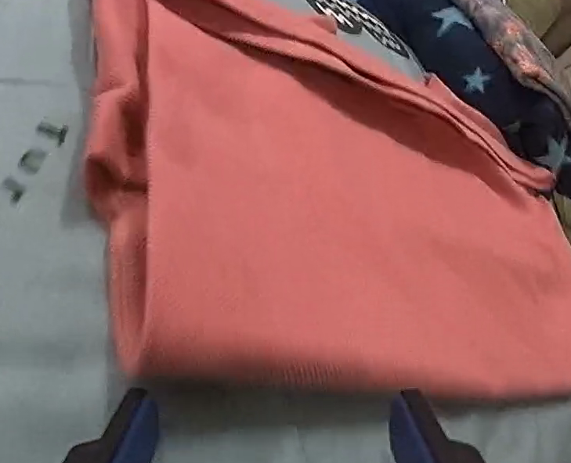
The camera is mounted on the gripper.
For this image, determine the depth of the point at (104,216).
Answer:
The depth is 5.9 in.
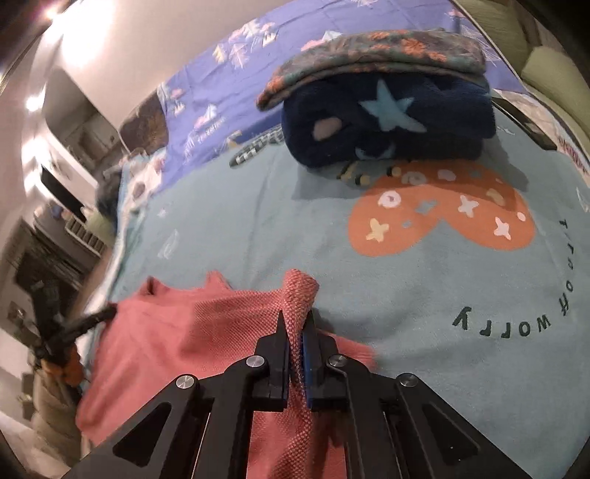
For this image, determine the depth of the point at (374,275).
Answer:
The depth is 5.2 in.
